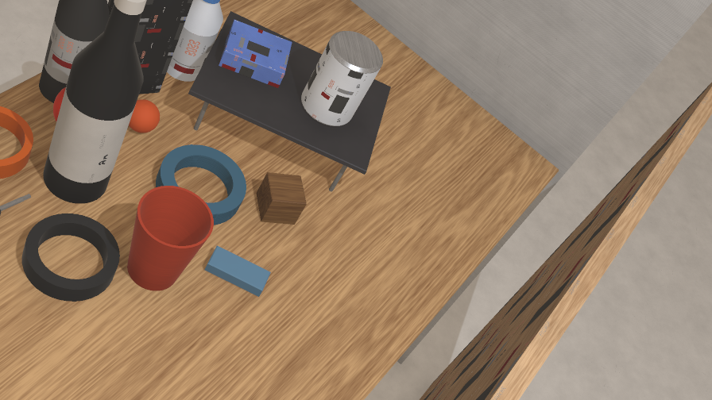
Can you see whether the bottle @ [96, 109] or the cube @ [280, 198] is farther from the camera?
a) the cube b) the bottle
a)
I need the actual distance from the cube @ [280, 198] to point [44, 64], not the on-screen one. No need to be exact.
1 ft
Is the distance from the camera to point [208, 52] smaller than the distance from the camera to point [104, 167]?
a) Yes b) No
b)
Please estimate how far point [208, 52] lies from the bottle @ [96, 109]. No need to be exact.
1 ft
